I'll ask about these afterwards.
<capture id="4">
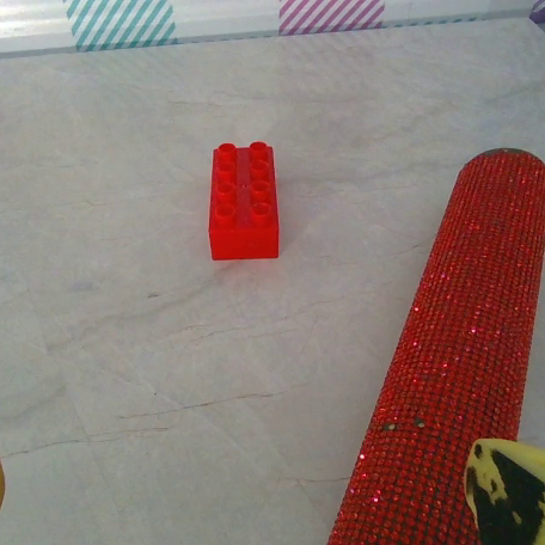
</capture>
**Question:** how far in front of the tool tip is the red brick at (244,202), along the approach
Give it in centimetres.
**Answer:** 14.8

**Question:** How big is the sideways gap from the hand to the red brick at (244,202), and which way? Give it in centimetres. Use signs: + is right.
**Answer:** 0.6

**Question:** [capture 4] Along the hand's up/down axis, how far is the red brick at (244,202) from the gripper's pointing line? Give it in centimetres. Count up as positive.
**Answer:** 1.1

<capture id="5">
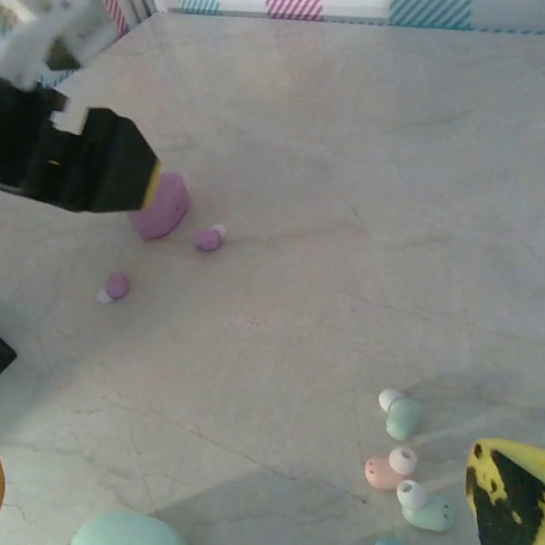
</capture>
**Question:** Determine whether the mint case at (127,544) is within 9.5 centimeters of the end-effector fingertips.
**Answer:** No.

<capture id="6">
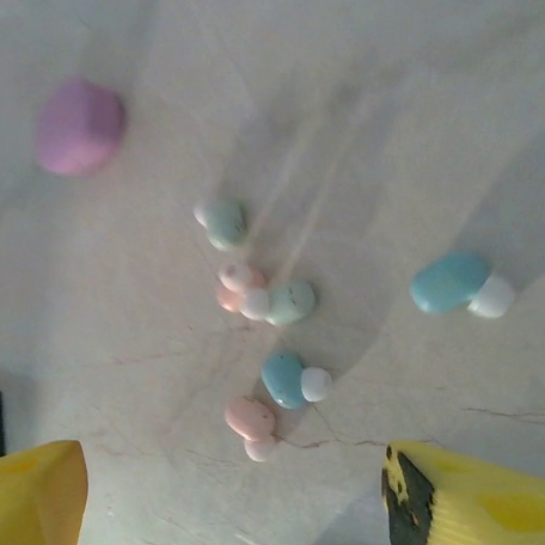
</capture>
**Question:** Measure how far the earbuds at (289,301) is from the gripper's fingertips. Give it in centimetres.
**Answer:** 9.1

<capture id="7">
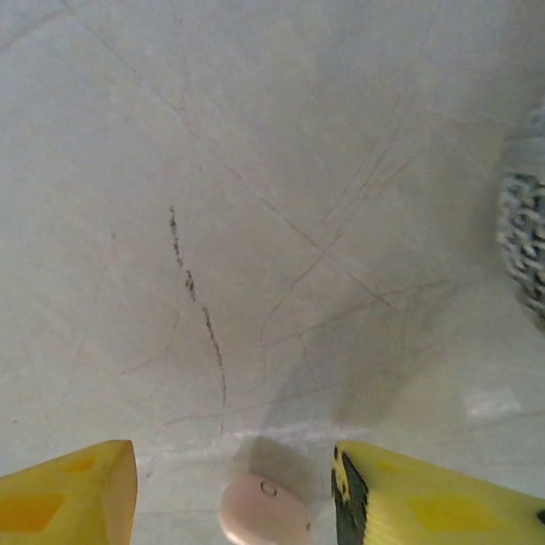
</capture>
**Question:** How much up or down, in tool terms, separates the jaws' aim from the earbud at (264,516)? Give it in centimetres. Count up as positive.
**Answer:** -1.9

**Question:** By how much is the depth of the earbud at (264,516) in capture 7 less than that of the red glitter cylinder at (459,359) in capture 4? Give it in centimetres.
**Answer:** 4.1

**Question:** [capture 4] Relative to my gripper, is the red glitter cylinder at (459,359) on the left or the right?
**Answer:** right

